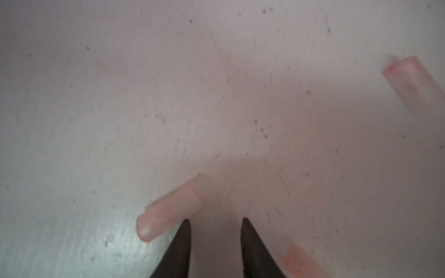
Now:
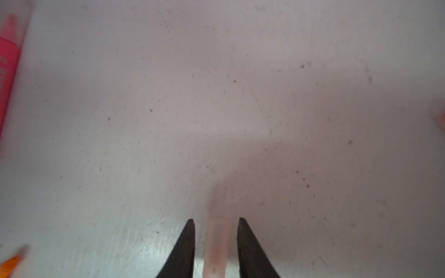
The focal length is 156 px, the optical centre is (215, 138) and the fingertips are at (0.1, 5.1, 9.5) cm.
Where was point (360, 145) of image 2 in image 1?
[317, 95]
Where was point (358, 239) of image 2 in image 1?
[312, 188]
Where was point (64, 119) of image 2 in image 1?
out of view
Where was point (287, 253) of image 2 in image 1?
[243, 206]
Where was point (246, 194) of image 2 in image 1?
[202, 145]
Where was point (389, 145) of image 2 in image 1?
[343, 96]
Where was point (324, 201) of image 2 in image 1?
[281, 151]
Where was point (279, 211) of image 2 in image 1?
[236, 163]
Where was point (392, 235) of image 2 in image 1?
[343, 183]
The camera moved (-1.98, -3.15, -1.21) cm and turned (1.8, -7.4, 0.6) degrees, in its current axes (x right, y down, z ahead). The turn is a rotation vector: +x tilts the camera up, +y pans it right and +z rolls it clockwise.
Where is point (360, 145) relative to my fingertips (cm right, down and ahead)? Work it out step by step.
Same point in image 1: (317, 95)
Lens distortion: small
Without the rotation = (317, 95) rotated by (-1.8, 7.4, -0.6) degrees = (347, 95)
Shift in y = 95 − 145 = -50 px
Pixels from centre = 95 − 138 = -43 px
Depth = (focal length × move down − pixels from centre × move ahead) / shift = (156 × (-3.15) − (-43) × (-1.21)) / (-50) = (-491.4 − 52.03) / (-50) = -543.43 / (-50) = 10.9 cm
Right of the camera = (x − centre x) × depth / focal length = (360 − 215) × 10.9 / 156 = 10.1 cm
Down from the camera = (y − centre y) × depth / focal length = (145 − 138) × 10.9 / 156 = 0.5 cm
Offset = (right, down, depth) − fingertips = (10.1, 0.5, 10.9) − (0.1, 5.1, 9.5) = (10.0, -4.6, 1.4) cm
Between the fingers? no
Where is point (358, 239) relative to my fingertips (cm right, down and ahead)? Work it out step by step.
Same point in image 1: (312, 188)
Lens distortion: small, but non-square pixels can throw off triangulation
Depth ≈ 11.0 cm
Right of the camera ≈ 10.2 cm
Down from the camera ≈ 6.6 cm
Offset = (right, down, depth) − fingertips = (10.2, 6.6, 11.0) − (0.1, 5.1, 9.5) = (10.1, 1.5, 1.5) cm
Between the fingers? no
